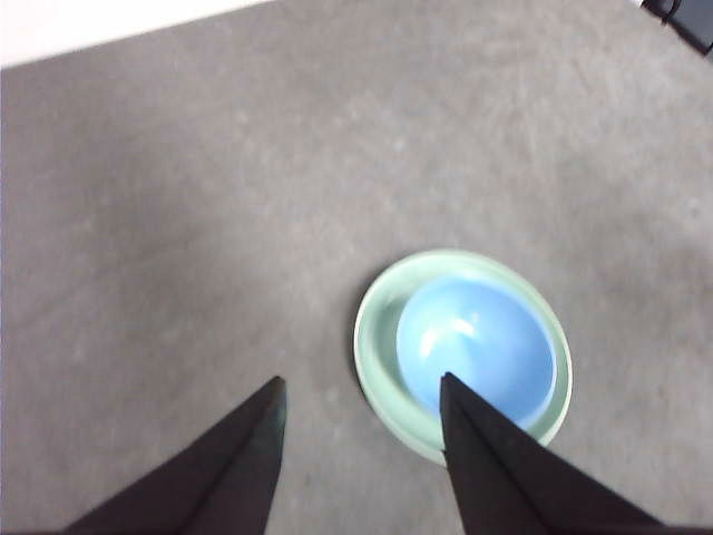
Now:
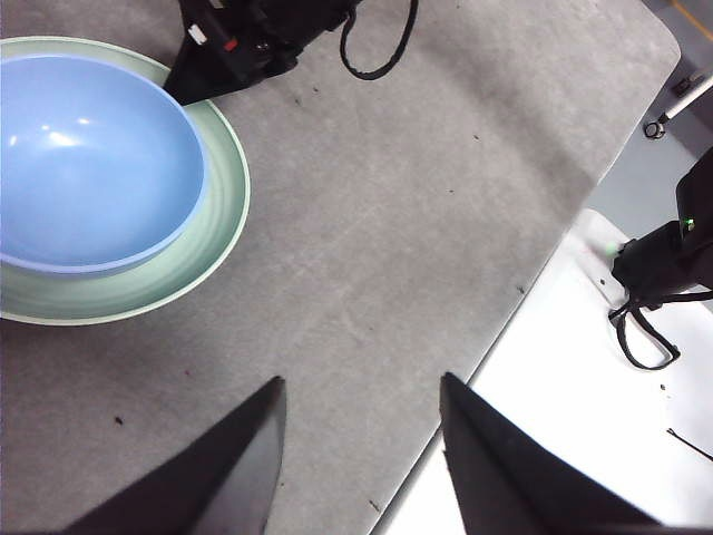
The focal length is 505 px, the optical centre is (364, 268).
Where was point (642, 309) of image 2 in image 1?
out of view
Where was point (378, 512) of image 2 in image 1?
out of view
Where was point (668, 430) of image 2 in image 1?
out of view
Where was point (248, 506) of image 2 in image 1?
on the gripper
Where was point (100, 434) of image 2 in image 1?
out of view
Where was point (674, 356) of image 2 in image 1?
out of view
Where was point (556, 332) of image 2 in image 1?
out of view
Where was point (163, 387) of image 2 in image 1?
out of view
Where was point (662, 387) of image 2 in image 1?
out of view
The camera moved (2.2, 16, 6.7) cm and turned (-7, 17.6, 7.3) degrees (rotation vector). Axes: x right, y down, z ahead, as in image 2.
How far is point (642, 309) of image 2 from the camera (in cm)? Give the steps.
Same point in image 1: out of view, so can't triangulate
Estimated depth ~ 48.6 cm
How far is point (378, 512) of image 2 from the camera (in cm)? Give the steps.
Same point in image 1: out of view, so can't triangulate
Estimated depth ~ 31.4 cm
